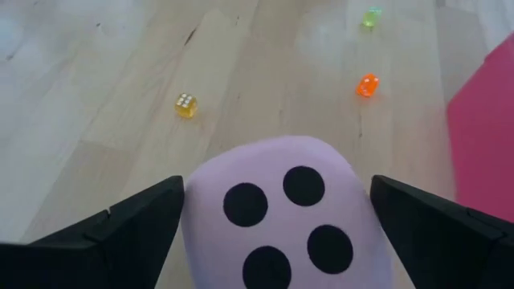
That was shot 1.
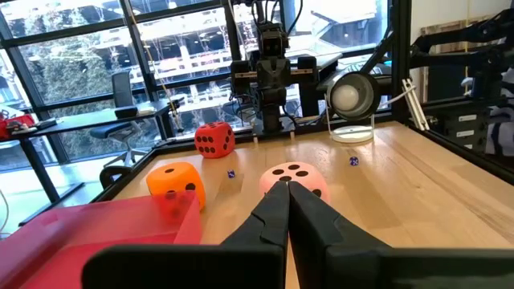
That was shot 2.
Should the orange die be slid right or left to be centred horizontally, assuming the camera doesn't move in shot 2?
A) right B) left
A

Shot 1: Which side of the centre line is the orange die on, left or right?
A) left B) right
B

